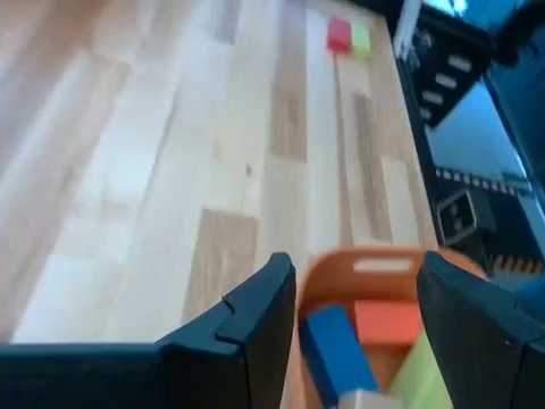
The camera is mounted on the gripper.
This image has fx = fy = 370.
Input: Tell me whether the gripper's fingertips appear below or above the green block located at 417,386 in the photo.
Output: above
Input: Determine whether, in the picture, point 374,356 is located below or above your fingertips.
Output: below
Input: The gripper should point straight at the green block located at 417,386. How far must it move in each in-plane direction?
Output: 2.0 in right; 5.3 in down
